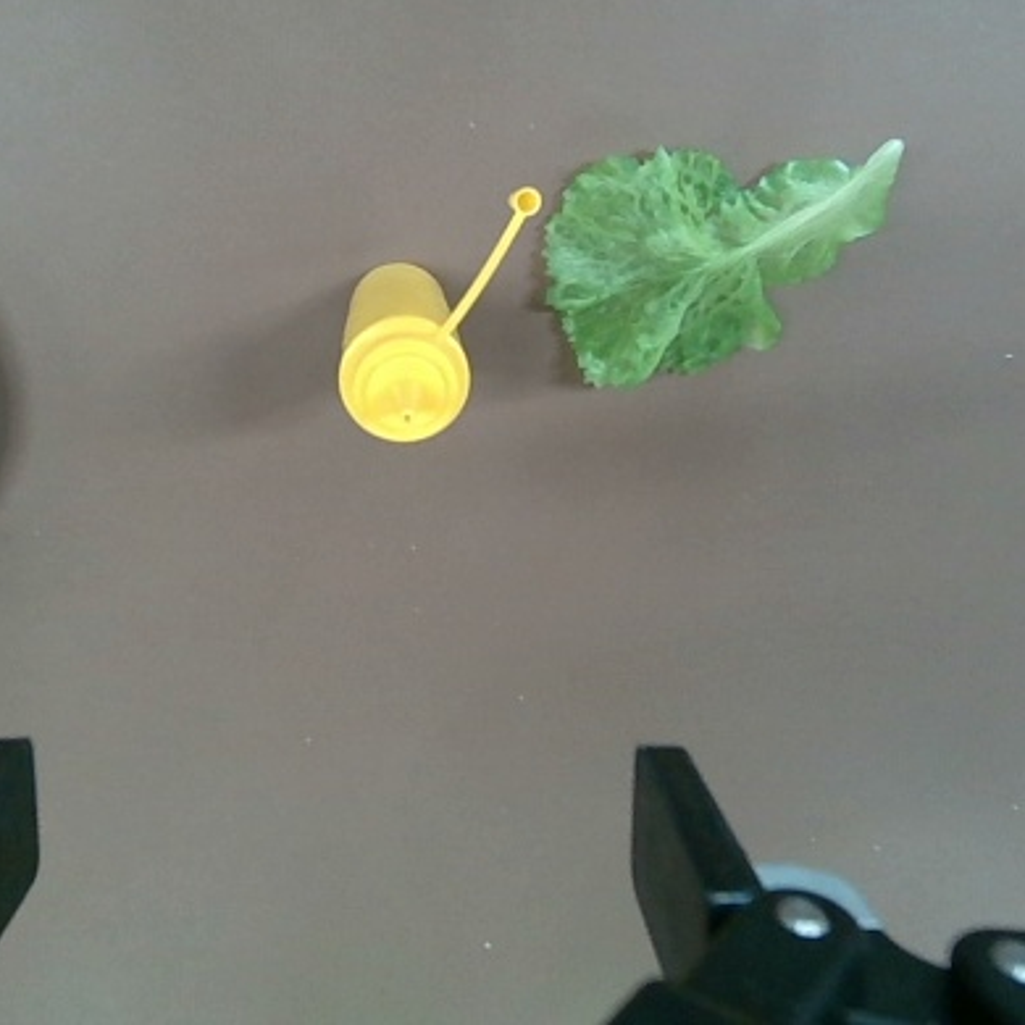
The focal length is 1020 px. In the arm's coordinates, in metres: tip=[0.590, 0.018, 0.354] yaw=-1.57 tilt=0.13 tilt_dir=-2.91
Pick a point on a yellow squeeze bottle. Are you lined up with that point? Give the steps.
Yellow squeeze bottle: at (400, 353)
Where the gripper would land: (357, 427)
Gap right in the image ~ 0.015 m
Gap up in the image ~ 0.026 m
Image right, in the arm's axes = (cos(yaw), sin(yaw)) = (cos(-1.57), sin(-1.57)) = (0.001, -1.000)
Image up, in the arm's axes = (-sin(yaw), cos(yaw)) = (1.000, 0.001)
Move = gap right * image right + gap up * image up = 0.015 * (0.001, -1.000) + 0.026 * (1.000, 0.001) = (0.026, -0.015) m
New position = tip + move = (0.590, 0.018) + (0.026, -0.015) = (0.616, 0.003) m
Distance to move = sqrt(0.026**2 + (-0.015)**2) = 0.030 m
Lined up (within 0.02 m)? 0.030 >= 0.02, so no
